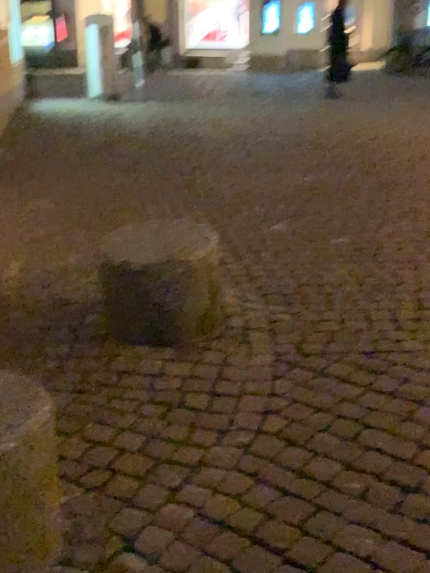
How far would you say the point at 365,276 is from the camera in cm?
375

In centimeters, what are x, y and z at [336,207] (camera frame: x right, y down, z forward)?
(78, -51, 493)

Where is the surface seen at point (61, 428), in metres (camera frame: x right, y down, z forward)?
(-0.49, 0.46, 2.48)

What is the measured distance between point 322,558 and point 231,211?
10.8ft

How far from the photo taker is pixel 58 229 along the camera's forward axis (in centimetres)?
449

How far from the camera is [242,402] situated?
2621 mm

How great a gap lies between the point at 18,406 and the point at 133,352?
1158mm

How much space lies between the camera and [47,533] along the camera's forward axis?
1.86m

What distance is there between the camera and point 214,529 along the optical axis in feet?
6.57

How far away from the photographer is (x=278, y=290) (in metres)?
3.60

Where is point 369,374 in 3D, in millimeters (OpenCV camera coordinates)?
(558, 316, 2760)

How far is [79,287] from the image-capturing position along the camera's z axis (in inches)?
143

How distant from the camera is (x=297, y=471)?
2219mm

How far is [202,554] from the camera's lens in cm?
191

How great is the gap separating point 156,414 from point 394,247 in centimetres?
208
